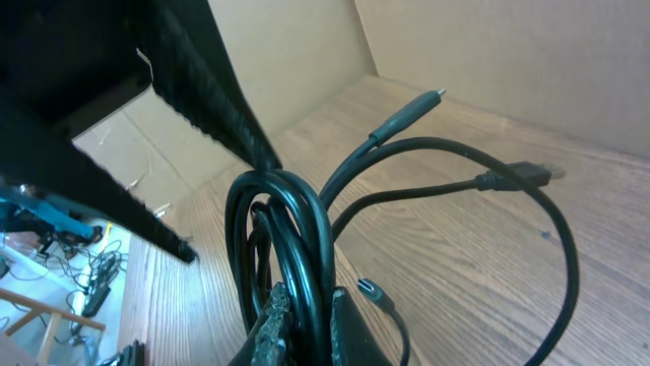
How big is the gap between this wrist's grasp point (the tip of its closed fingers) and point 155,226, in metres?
0.060

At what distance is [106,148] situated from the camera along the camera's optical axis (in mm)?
781

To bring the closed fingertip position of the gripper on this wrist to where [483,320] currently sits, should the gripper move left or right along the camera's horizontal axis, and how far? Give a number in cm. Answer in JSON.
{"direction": "right", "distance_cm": 17.9}

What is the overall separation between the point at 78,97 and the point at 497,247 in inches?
17.58

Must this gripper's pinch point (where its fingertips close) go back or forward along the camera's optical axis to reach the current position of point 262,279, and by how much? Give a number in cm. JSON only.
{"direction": "forward", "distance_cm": 5.1}

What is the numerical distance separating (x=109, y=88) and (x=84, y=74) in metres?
0.016

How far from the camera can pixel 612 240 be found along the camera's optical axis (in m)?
0.366

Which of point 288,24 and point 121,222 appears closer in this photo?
point 121,222

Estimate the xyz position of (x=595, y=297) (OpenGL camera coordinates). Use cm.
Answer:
(27.9, -11.9, -33.4)

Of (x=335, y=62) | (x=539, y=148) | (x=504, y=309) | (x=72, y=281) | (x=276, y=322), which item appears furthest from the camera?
(x=72, y=281)

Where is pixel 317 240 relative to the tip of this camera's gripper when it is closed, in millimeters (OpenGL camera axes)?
(-1, 18, -1)

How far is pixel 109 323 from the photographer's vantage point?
202.7 cm

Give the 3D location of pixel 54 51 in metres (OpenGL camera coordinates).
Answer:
(-0.082, 0.040, -0.100)

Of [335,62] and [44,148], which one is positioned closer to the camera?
[44,148]

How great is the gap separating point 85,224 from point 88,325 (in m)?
1.317

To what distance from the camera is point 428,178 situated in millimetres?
560

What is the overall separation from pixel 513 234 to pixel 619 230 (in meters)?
0.105

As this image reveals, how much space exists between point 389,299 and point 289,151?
507 mm

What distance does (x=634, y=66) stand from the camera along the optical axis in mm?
374

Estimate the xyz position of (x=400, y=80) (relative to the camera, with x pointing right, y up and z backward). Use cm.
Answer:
(20.0, 25.6, -84.3)

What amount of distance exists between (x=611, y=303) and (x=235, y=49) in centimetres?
83.7

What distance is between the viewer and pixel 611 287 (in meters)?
0.335

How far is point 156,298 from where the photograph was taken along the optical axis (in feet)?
2.110

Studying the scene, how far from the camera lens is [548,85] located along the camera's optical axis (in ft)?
1.575

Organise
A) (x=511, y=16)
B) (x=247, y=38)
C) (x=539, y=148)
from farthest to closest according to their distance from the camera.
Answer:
(x=247, y=38) > (x=539, y=148) > (x=511, y=16)

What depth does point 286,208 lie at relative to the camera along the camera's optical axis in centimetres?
11.0

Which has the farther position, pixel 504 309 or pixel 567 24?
pixel 567 24
